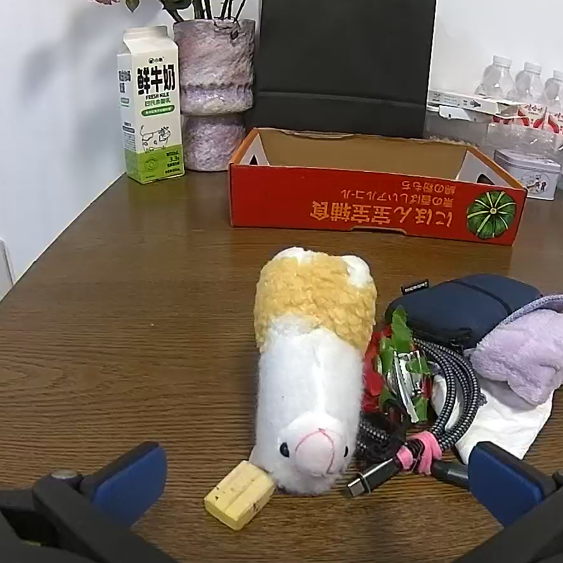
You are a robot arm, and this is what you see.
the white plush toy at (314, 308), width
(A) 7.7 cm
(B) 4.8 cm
(B) 4.8 cm

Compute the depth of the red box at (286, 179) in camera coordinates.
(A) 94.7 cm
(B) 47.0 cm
(B) 47.0 cm

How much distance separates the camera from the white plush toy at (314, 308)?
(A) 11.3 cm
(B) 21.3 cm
(B) 21.3 cm

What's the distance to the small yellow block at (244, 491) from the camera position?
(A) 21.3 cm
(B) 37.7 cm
(A) 21.3 cm

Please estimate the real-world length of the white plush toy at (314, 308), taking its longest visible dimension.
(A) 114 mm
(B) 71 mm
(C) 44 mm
(A) 114 mm

